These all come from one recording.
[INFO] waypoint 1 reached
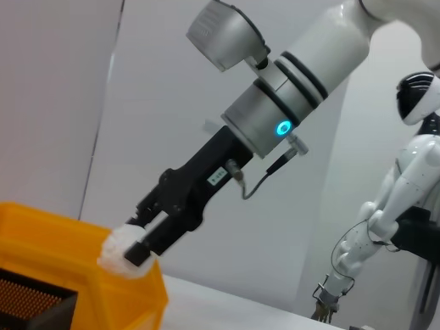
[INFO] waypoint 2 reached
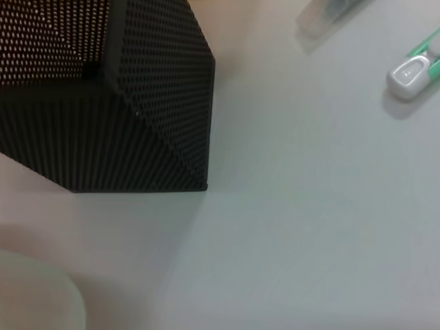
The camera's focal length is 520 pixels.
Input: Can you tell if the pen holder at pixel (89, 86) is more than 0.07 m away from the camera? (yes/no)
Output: yes
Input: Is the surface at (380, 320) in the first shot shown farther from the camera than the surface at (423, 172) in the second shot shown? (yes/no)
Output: yes
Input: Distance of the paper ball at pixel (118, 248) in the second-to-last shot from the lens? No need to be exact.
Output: 0.52 m
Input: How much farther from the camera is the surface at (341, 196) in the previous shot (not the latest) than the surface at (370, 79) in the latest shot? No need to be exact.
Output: 2.24 m
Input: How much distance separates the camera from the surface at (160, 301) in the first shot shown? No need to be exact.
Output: 0.56 m
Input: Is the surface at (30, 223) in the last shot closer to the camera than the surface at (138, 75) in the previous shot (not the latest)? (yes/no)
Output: yes
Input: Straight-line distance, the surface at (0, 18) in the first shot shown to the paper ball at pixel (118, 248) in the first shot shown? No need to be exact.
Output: 0.32 m
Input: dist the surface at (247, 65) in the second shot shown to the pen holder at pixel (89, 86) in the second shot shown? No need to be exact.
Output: 0.13 m
